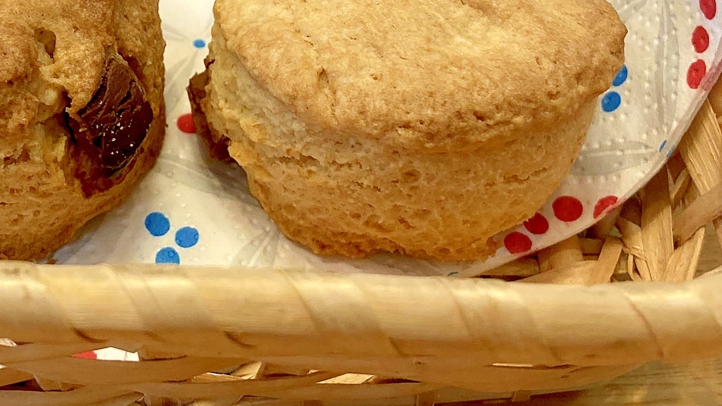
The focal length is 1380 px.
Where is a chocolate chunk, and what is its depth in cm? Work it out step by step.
Pixel: (111, 124)
Opposite edges: (88, 195), (126, 63)
Apparent span = √((126 − 88)² + (195 − 63)²) = 137 px
Real span ≈ 1.9 cm
Depth = focal length × real span / apparent span = 1380 × 1.9 / 137 = 19.1 cm
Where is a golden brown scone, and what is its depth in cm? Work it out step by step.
Pixel: (406, 78)
Opposite edges: (192, 101), (622, 51)
Apparent span = √((622 − 192)² + (101 − 51)²) = 433 px
Real span ≈ 6.1 cm
Depth = focal length × real span / apparent span = 1380 × 6.1 / 433 = 19.4 cm
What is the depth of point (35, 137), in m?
0.187
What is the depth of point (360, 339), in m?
0.160
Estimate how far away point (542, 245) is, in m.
0.206
